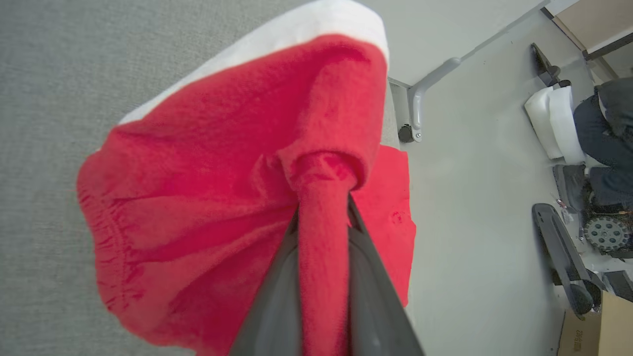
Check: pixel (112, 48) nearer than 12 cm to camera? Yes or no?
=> No
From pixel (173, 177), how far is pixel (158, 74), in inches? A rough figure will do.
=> 4
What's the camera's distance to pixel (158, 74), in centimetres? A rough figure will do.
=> 19
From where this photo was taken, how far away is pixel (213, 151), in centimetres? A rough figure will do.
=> 13
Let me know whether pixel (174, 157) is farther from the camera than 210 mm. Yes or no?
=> No
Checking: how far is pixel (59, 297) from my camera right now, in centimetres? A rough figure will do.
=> 13
